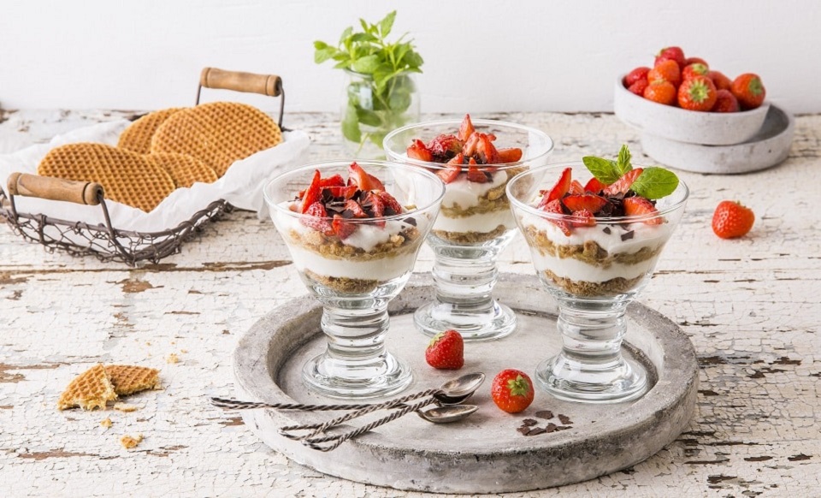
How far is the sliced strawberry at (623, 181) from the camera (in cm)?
111.4
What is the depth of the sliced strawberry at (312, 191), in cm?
110.7
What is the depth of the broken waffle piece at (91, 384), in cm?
114.4
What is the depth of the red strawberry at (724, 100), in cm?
155.0
